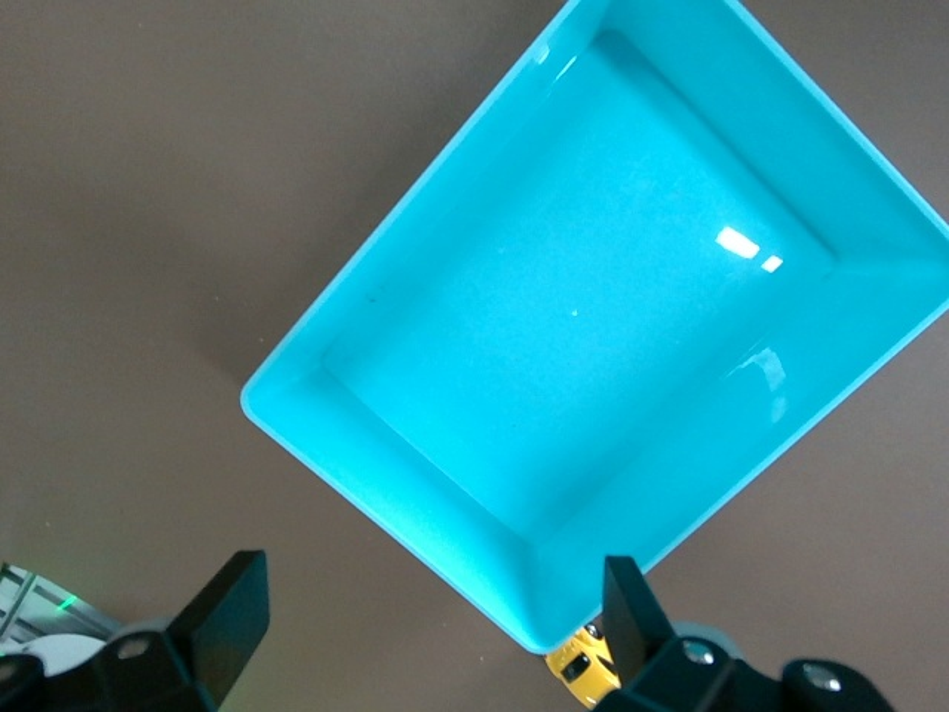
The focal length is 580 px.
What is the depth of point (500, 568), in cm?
38.6
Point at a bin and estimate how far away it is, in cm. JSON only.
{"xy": [445, 549], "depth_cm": 35.2}
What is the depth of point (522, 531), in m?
0.44
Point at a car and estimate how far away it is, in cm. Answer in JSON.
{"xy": [583, 663], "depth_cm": 43.1}
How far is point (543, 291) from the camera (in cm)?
39.5
